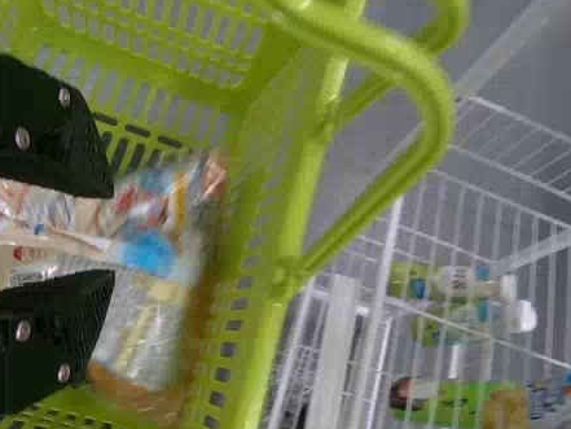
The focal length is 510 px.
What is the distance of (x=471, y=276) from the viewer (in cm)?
74.0

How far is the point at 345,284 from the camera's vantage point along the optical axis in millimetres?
871

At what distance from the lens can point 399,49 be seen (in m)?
0.153

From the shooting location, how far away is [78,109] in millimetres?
149

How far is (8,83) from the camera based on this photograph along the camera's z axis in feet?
0.405
